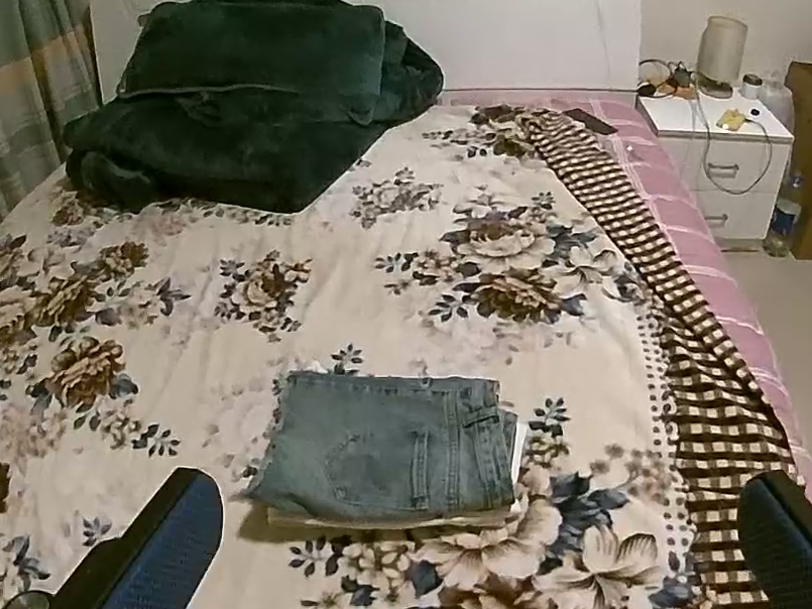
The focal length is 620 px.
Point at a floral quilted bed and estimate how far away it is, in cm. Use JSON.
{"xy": [100, 338], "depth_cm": 109.4}
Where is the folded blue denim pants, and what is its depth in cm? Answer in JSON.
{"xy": [389, 439], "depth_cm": 85.3}
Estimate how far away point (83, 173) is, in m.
1.44
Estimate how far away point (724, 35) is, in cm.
194.2
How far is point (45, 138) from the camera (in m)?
1.80
